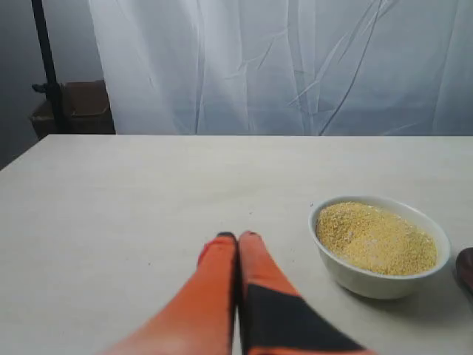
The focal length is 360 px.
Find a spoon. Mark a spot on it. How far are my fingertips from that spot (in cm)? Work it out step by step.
Where the fingertips would meet: at (240, 257), depth: about 12.0 cm
Spoon: at (465, 270), depth: about 35.9 cm
Ahead = object depth - fingertip depth = 35.9 - 12.0 = 23.9 cm
Right of the fingertips: about 22.3 cm
Down from the fingertips: about 7.5 cm
Distance = sqrt(ahead^2 + right^2 + down^2) = sqrt(23.9^2 + 22.3^2 + 7.5^2) = 33.5 cm
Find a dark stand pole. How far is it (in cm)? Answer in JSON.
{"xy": [46, 66], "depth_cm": 76.0}
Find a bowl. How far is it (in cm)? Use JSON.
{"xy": [378, 248], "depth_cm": 34.1}
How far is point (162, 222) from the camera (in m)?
0.460
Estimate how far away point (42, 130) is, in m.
0.834
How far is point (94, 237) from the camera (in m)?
0.439
